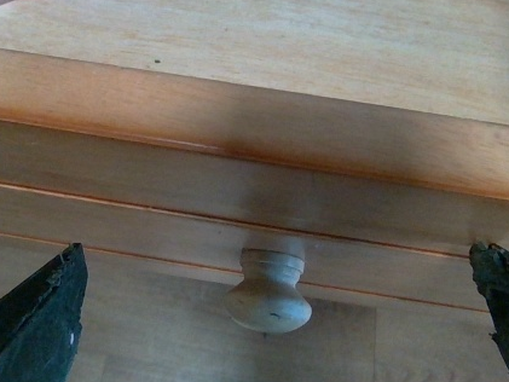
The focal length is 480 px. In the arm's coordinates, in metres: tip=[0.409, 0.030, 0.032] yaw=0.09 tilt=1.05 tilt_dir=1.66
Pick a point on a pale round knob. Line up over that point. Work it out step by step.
Pale round knob: at (265, 304)
Going straight down, the gripper lands at: (266, 280)
Offset right in the image ≈ 0.000 m
Offset up in the image ≈ -0.006 m
Image right, in the arm's axes = (cos(yaw), sin(yaw)) = (cos(0.09), sin(0.09)) = (0.996, 0.090)
Image up, in the arm's axes = (-sin(yaw), cos(yaw)) = (-0.090, 0.996)
Move = offset right * image right + offset up * image up = 0.000 * (0.996, 0.090) + (-0.006) * (-0.090, 0.996) = (0.001, -0.006) m
Goal = tip + move = (0.409, 0.030) + (0.001, -0.006) = (0.410, 0.024) m
Length of the move = sqrt(0.001^2 + (-0.006)^2) = 0.006 m
Lined up already (within 0.02 m)? 0.006 < 0.02, so yes
